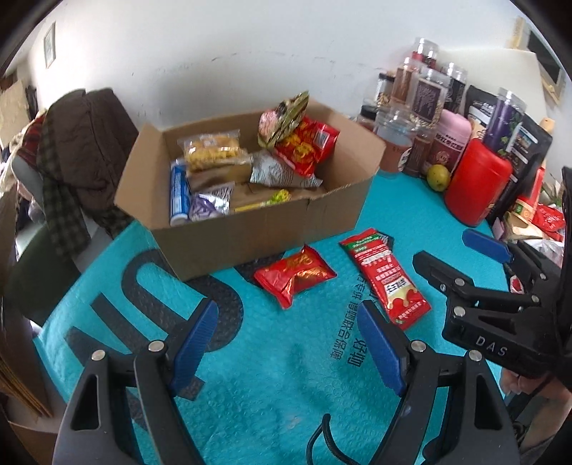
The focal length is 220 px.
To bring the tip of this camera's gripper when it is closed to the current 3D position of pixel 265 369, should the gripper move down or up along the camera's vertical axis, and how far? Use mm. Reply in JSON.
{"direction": "down", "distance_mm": 81}

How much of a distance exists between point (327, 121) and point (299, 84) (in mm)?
311

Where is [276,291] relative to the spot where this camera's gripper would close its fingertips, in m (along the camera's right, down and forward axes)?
(-0.008, 0.013, 0.076)

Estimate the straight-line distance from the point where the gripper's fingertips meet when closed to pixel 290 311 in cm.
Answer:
8.9

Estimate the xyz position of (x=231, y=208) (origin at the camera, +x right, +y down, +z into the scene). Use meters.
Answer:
(-0.073, -0.046, 0.294)

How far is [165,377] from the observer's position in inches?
2.22

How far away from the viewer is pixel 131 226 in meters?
0.267

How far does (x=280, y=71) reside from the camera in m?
0.453

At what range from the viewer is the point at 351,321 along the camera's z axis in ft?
0.681

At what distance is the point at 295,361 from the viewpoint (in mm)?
181

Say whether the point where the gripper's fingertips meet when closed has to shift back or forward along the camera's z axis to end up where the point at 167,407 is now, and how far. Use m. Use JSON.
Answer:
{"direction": "back", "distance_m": 0.088}

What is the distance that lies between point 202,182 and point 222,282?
0.158 meters

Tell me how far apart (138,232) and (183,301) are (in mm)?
138

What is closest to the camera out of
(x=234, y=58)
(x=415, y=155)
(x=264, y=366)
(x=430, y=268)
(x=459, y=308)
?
(x=459, y=308)

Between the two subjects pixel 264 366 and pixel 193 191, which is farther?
pixel 193 191

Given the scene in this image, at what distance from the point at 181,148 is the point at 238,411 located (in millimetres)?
379

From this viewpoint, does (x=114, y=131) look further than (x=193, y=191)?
Yes

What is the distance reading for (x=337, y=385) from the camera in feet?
0.546

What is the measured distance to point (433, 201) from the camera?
0.350m

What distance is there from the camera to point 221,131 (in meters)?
0.330

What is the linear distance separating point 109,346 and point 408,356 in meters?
0.263

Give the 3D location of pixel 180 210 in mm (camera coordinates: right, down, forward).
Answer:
(-128, -39, 246)

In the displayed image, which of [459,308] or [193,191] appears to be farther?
[193,191]

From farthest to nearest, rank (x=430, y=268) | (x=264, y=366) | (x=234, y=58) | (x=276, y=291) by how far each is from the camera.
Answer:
(x=234, y=58) → (x=276, y=291) → (x=264, y=366) → (x=430, y=268)

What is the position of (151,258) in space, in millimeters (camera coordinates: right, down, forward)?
(-169, 20, 241)

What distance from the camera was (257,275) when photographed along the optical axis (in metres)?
0.225

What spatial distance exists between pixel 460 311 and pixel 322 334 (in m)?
0.140
